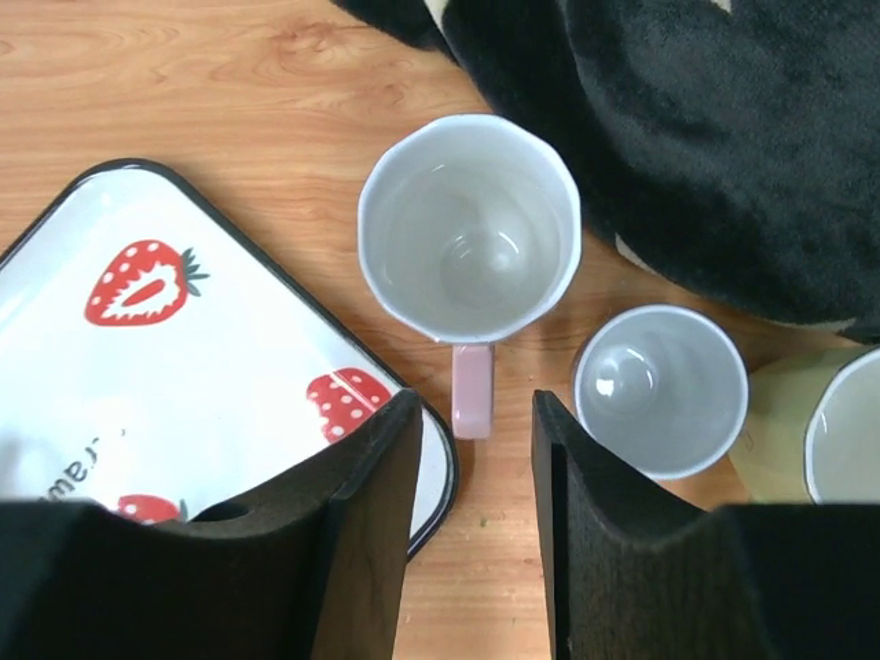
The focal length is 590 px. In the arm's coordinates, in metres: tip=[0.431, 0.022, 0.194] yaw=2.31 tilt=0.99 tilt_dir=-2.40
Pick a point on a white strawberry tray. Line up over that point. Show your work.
White strawberry tray: at (146, 374)
Spot straight below the gripper: (484, 403)
Offset right in the picture ≈ -0.187 m
Offset up in the picture ≈ 0.015 m
Picture right, in the arm's axes = (cos(yaw), sin(yaw)) = (cos(2.31), sin(2.31)) = (-0.674, 0.739)
Picture up, in the arm's axes = (-sin(yaw), cos(yaw)) = (-0.739, -0.674)
Move = offset right × picture right + offset up × picture up = -0.187 × (-0.674, 0.739) + 0.015 × (-0.739, -0.674) = (0.115, -0.148) m
Target = tip + move = (0.431, 0.022) + (0.115, -0.148) = (0.546, -0.126) m
Distance to move = √(0.115² + (-0.148)²) = 0.187 m
Lined up before moving (within 0.02 m)? 0.187 ≥ 0.02, so no
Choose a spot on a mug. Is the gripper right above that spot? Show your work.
Mug: at (469, 205)
Spot straight below the gripper: (484, 403)
Offset right in the picture ≈ -0.009 m
Offset up in the picture ≈ 0.095 m
Picture right, in the arm's axes = (cos(yaw), sin(yaw)) = (cos(2.31), sin(2.31)) = (-0.674, 0.739)
Picture up, in the arm's axes = (-sin(yaw), cos(yaw)) = (-0.739, -0.674)
Move = offset right × picture right + offset up × picture up = -0.009 × (-0.674, 0.739) + 0.095 × (-0.739, -0.674) = (-0.064, -0.071) m
Target = tip + move = (0.431, 0.022) + (-0.064, -0.071) = (0.367, -0.049) m
Distance to move = √((-0.064)² + (-0.071)²) = 0.096 m
Lined up (within 0.02 m)? 0.096 ≥ 0.02, so no
